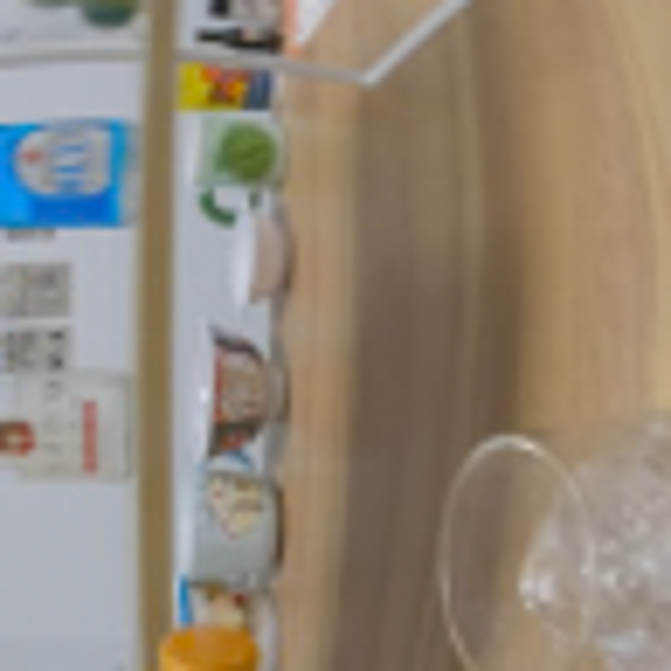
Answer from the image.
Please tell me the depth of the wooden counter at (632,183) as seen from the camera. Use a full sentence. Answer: The estimated depth of the wooden counter at (632,183) from the camera is 19.3 cm.
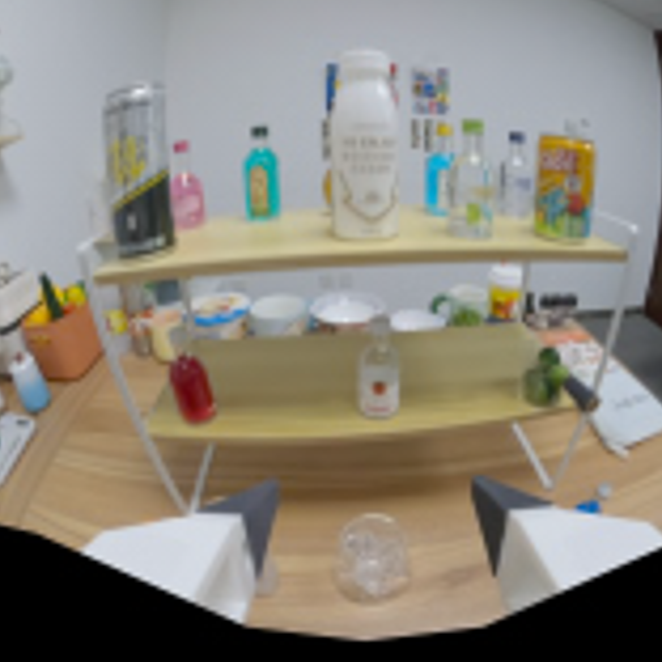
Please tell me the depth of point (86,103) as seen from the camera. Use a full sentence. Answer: The estimated depth of point (86,103) from the camera is 101.0 cm.
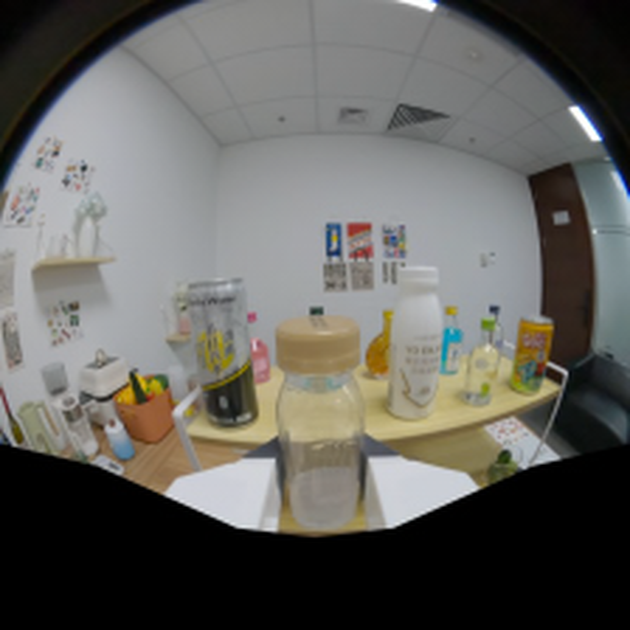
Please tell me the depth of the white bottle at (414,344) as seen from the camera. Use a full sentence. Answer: The estimated depth of the white bottle at (414,344) from the camera is 20.4 cm.
